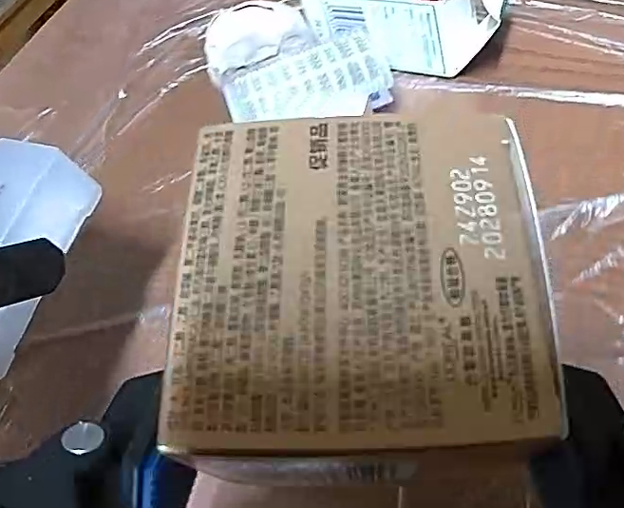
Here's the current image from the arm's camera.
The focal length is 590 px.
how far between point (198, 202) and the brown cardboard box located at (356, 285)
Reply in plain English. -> 2.9 cm or so.
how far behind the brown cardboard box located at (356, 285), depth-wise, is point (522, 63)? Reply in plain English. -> 17.4 cm behind.
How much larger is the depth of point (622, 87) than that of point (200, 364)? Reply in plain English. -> Close to 15.1 cm.
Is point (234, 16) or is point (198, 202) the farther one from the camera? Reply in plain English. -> Probably point (234, 16).
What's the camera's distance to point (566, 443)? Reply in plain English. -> Looks like 7.7 cm.
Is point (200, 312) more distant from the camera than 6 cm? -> yes
